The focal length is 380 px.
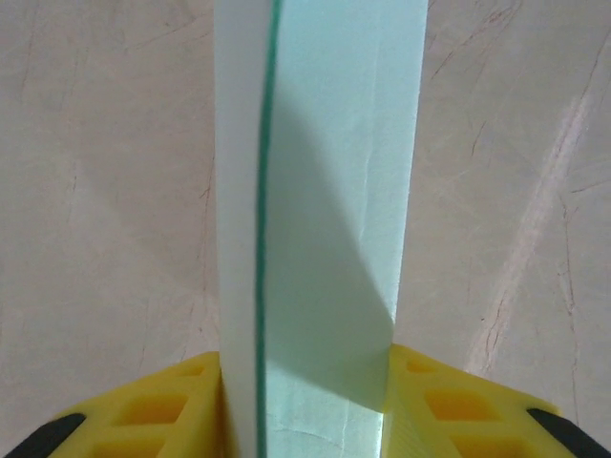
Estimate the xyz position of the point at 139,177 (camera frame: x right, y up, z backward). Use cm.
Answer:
(-8.9, 2.9, -20.7)

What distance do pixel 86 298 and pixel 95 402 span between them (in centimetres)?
16.9

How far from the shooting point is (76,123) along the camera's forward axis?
0.695 ft

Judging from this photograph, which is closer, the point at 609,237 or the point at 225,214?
the point at 225,214

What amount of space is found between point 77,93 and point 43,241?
3.47 inches

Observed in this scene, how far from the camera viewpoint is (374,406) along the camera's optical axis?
87 millimetres

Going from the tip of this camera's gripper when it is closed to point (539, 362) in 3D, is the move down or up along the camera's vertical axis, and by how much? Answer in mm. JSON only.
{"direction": "down", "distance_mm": 29}

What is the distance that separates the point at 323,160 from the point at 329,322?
0.04 meters

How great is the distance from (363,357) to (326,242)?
0.03m

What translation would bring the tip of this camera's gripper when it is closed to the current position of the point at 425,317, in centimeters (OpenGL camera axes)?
(6.2, -0.9, -9.5)

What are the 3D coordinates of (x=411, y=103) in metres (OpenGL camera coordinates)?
(0.024, 0.027, -0.081)

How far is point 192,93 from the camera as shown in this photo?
0.665ft

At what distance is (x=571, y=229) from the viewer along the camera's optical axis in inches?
7.01

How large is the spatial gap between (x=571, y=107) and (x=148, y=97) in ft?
0.71

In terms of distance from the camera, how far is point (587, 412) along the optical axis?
17.8cm

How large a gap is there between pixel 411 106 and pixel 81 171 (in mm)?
198

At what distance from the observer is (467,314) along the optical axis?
0.607 feet

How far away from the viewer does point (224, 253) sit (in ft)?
0.28

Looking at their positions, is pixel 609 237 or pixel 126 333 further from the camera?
pixel 126 333

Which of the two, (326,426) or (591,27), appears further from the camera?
(591,27)

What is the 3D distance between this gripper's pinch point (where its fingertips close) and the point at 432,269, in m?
0.12

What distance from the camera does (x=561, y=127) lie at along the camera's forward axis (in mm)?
178

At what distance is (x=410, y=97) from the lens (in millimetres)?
80

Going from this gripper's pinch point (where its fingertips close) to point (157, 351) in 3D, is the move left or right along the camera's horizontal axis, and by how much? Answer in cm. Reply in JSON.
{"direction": "left", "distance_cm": 8.0}

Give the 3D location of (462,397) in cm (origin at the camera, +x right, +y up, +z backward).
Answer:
(3.1, -3.2, -7.0)
